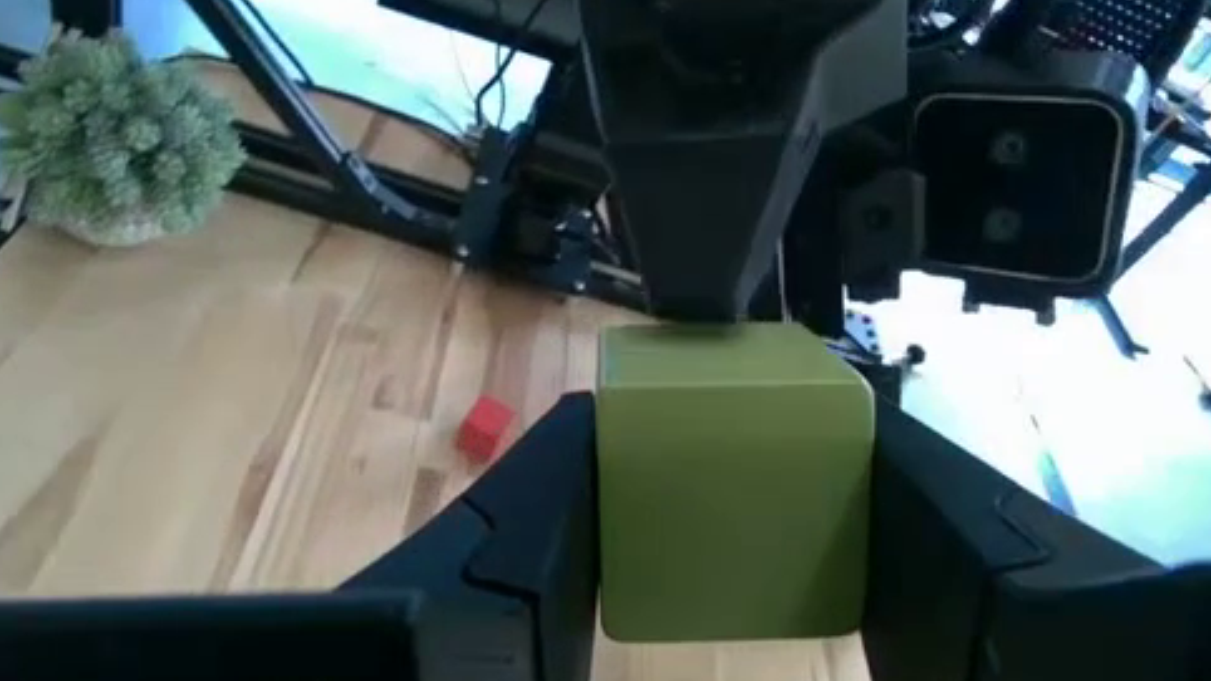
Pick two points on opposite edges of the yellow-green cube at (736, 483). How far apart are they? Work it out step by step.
Physical size ~ 2.9 cm
Edge pixels: (599, 483), (870, 483)
Apparent size = 870 - 599 = 271 px
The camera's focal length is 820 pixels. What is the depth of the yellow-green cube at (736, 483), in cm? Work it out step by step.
Depth = focal length * physical size / apparent size = 820 * 2.9 / 271 = 8.8 cm
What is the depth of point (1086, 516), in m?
2.200
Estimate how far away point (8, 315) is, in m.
0.538
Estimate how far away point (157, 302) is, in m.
0.589
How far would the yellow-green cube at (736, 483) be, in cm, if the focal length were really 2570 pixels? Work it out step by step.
Depth = focal length * physical size / apparent size = 2570 * 2.9 / 271 = 27.5 cm
